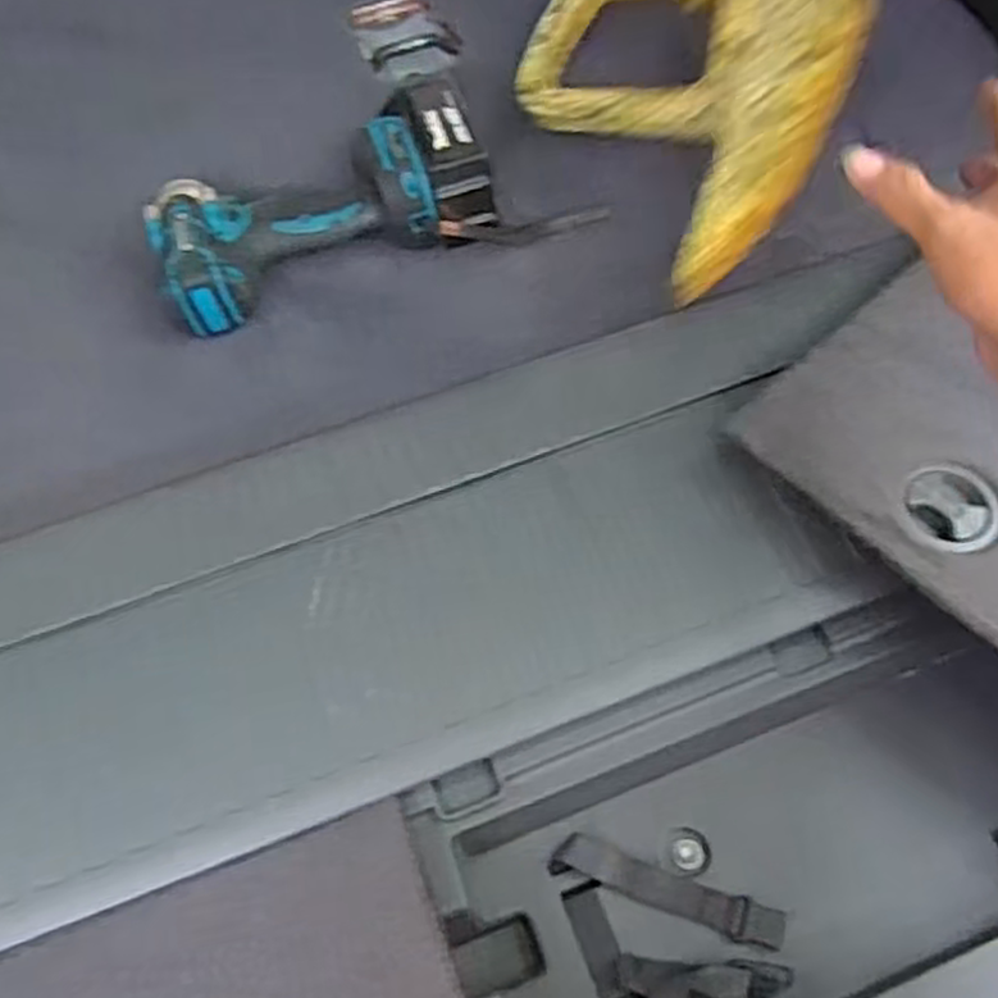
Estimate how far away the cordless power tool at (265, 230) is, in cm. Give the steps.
Opposite edges: (160, 284), (485, 152)
Actual span across the line of sight ≈ 25.5 cm
Span in the image = √((485 − 160)² + (284 − 152)²) = 351 px
Focal length ≈ 940 px
Depth = focal length × actual span ÷ span in the image = 940 × 25.5 ÷ 351 = 68.3 cm
